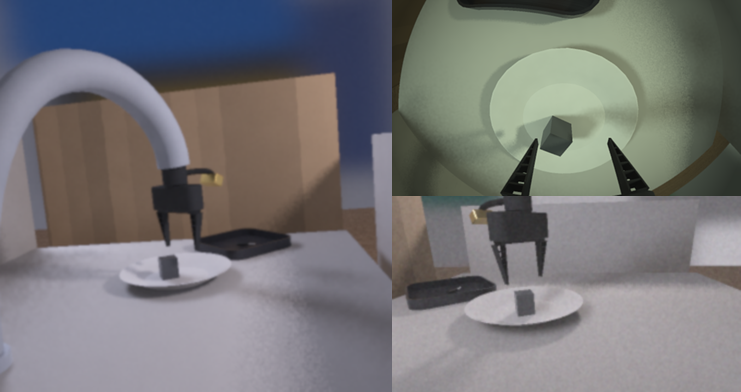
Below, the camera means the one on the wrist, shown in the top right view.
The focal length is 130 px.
Seen from the wrist camera, the block is offset from the fingertips by 2.2 centimetres left.
The fingertips would come level with the block after a forward move of 1.7 centimetres.
